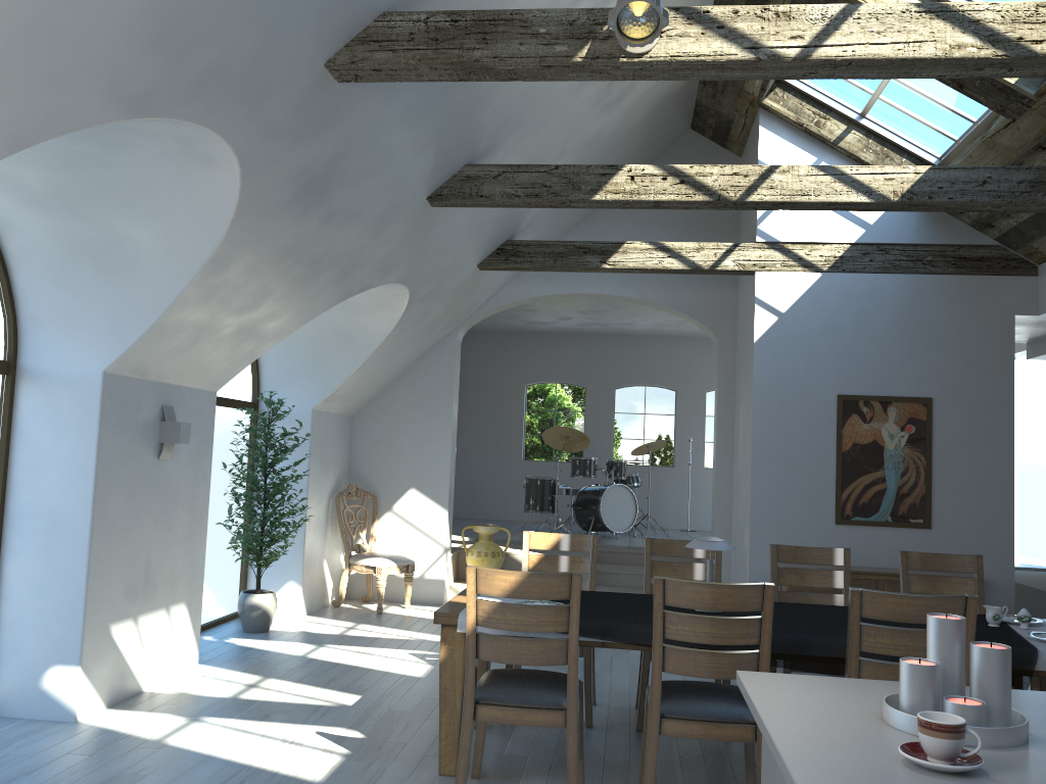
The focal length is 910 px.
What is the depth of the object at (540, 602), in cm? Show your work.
Edge pixels: (514, 601), (564, 603)
Real span ~ 23.9 cm
Span in pixels = sqrt((564 - 514)**2 + (603 - 601)**2) = 50 px
Distance = focal length * real span / span in pixels = 910 * 23.9 / 50 = 435.0 cm
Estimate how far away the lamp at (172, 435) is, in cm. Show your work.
Edge pixels: (169, 405), (166, 460)
Real span ~ 33.1 cm
Span in pixels = sqrt((169 - 166)**2 + (460 - 405)**2) = 55 px
Distance = focal length * real span / span in pixels = 910 * 33.1 / 55 = 547.7 cm
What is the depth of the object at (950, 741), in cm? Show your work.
Edge pixels: (918, 738), (980, 738)
Real span ~ 11.9 cm
Span in pixels = 980 - 918 = 62 px
Distance = focal length * real span / span in pixels = 910 * 11.9 / 62 = 174.7 cm
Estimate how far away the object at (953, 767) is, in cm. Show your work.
Edge pixels: (898, 748), (981, 765)
Real span ~ 16.5 cm
Span in pixels = sqrt((981 - 898)**2 + (765 - 748)**2) = 85 px
Distance = focal length * real span / span in pixels = 910 * 16.5 / 85 = 176.6 cm
